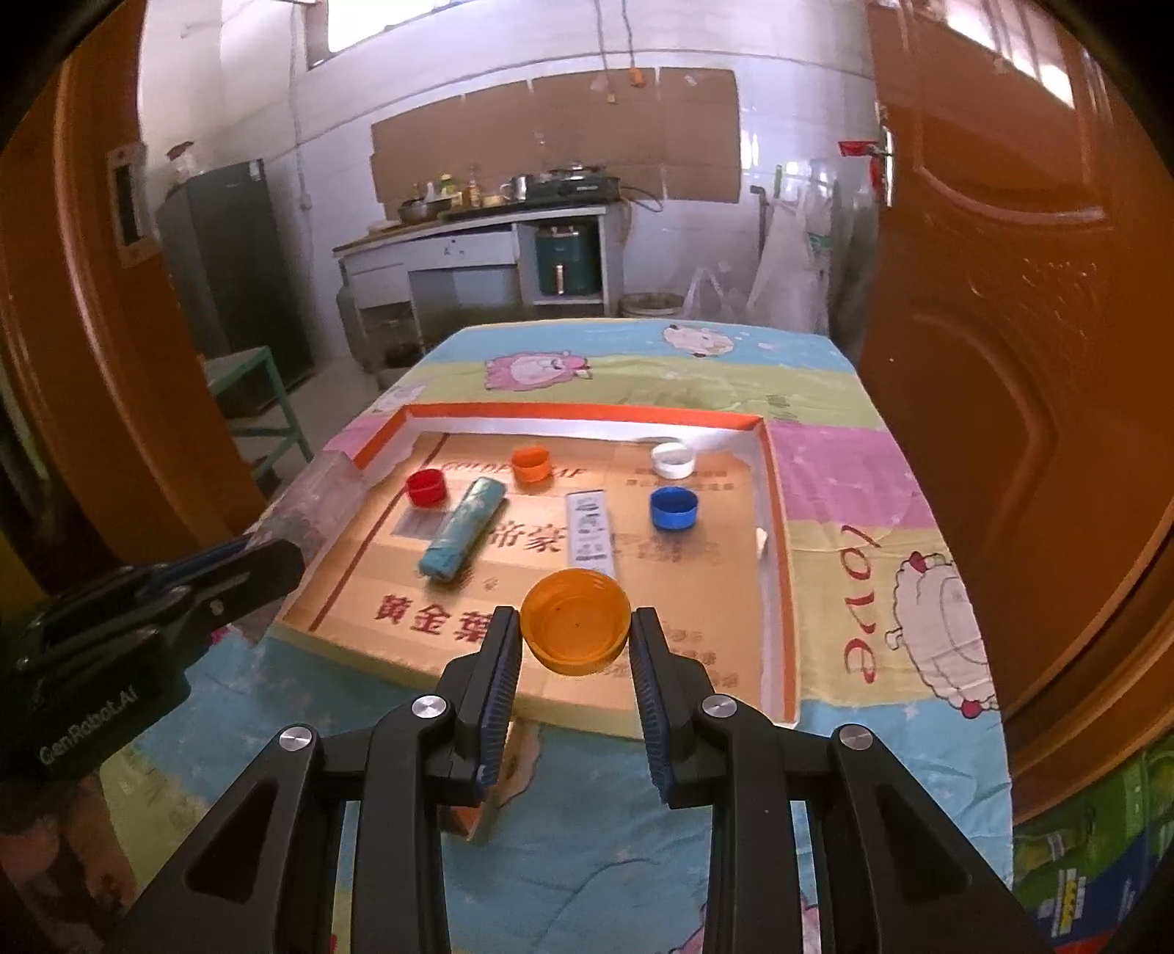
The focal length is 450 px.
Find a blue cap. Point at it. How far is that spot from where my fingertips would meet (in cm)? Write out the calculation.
Where the fingertips would meet: at (582, 627), depth ≈ 12.9 cm
Blue cap: at (670, 505), depth ≈ 27.3 cm
Ahead = object depth − fingertip depth = 27.3 − 12.9 = 14.4 cm
Right of the fingertips ≈ 5.5 cm
Down from the fingertips ≈ -3.5 cm
Distance = √(ahead² + right² + down²) = √(14.4² + 5.5² + (-3.5)²) = 15.8 cm
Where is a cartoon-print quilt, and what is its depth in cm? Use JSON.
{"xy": [585, 862], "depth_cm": 13.8}
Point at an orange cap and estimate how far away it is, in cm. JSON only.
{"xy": [577, 614], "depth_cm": 12.5}
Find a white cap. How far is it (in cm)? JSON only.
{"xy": [674, 459], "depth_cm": 31.2}
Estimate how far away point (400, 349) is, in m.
1.953
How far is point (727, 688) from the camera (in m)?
0.192
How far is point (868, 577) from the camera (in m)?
0.230
